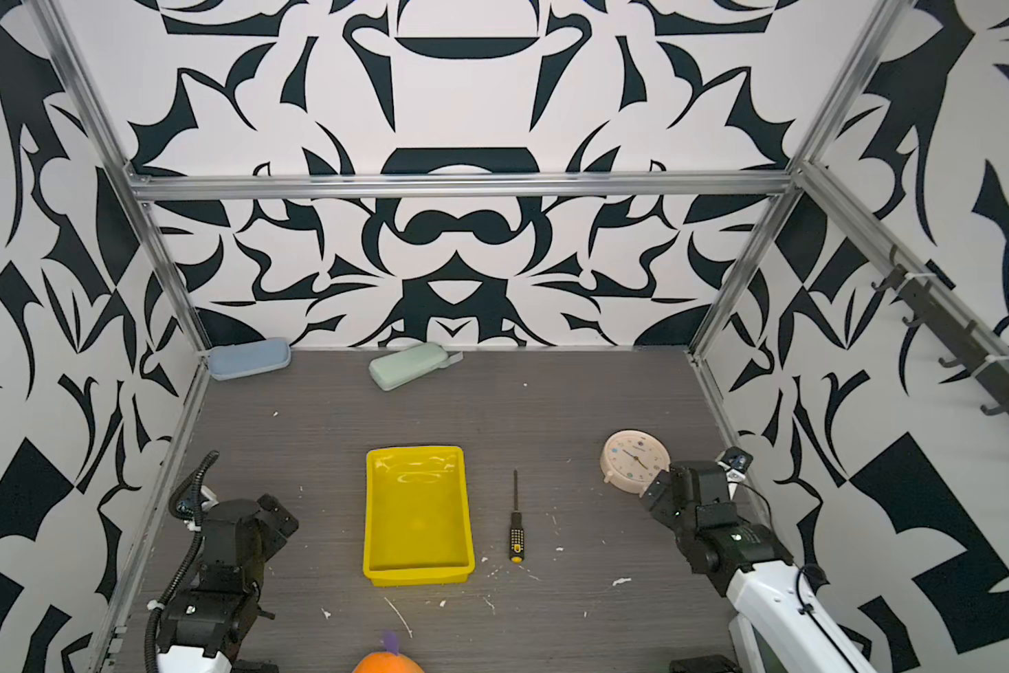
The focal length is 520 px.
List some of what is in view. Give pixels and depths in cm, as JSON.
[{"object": "black yellow screwdriver", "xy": [516, 534], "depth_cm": 91.3}, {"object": "mint green rectangular case", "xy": [390, 372], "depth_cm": 116.4}, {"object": "blue-grey rectangular case", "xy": [236, 360], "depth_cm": 119.0}, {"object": "yellow plastic bin", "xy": [417, 531], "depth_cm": 93.8}]
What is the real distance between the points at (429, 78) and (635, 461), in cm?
76.5
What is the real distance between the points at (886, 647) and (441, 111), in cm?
107.6
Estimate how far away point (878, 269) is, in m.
0.751
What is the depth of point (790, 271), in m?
0.976
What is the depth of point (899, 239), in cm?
75.0
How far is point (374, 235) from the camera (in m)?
1.062
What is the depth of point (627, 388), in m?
1.191
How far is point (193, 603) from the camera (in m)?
0.548
